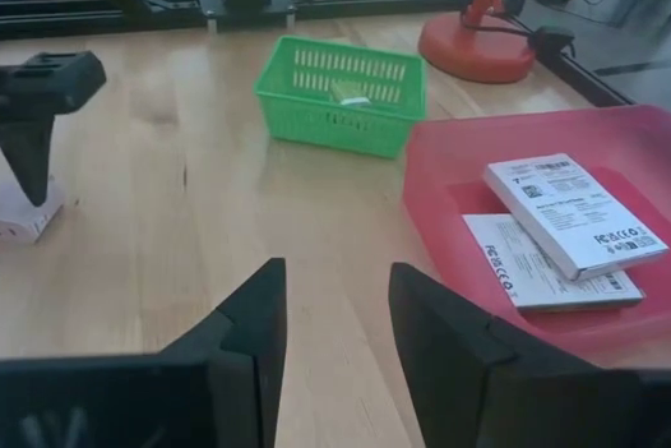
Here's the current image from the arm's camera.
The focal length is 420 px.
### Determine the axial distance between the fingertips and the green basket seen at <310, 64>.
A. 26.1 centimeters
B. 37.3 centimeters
B.

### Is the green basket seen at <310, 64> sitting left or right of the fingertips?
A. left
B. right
A.

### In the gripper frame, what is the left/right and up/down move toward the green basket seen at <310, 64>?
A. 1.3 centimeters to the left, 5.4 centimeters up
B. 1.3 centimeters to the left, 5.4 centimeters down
A.

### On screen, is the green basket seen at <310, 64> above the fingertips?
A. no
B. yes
B.

